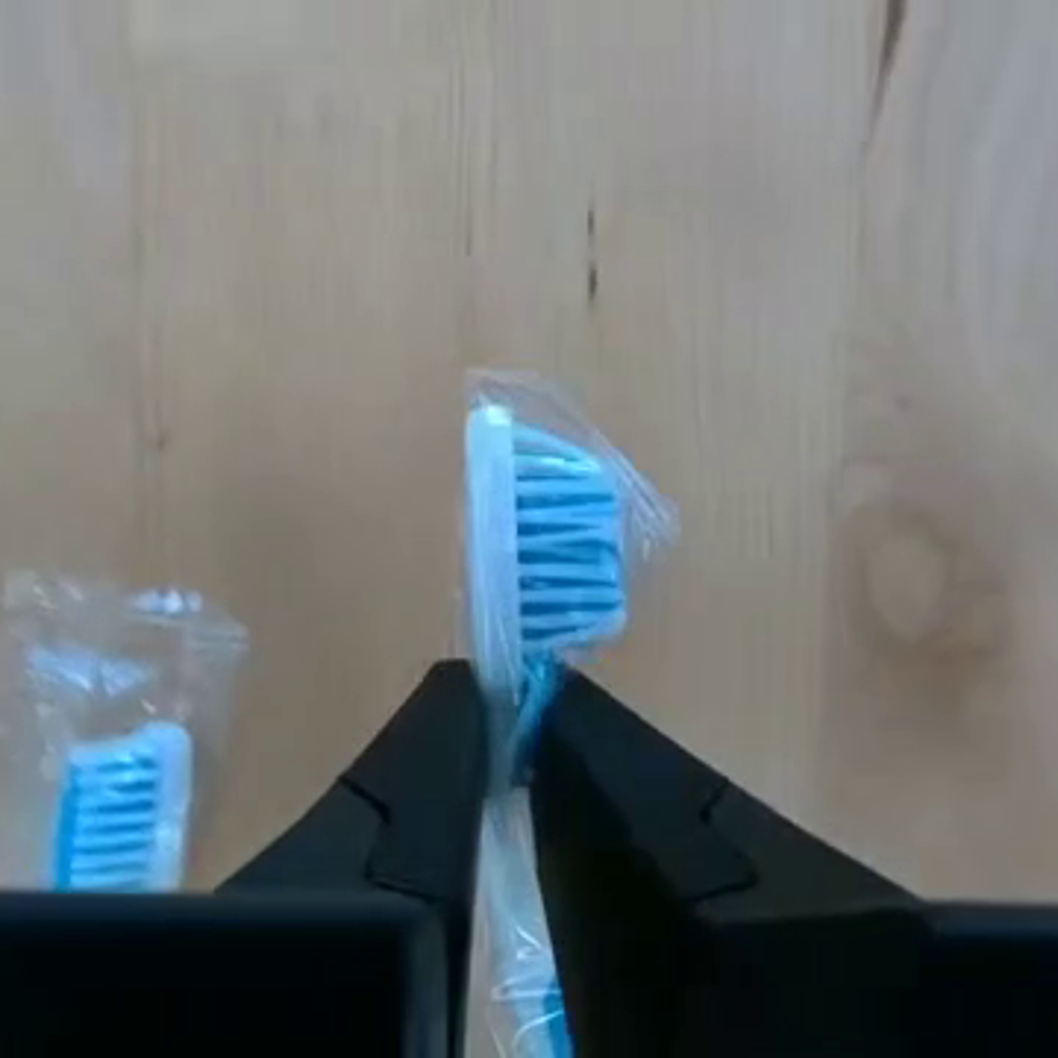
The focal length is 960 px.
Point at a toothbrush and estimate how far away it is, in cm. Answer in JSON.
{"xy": [121, 821], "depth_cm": 12.3}
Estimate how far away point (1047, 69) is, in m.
0.118
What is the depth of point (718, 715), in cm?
13.0
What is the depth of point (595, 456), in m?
0.122
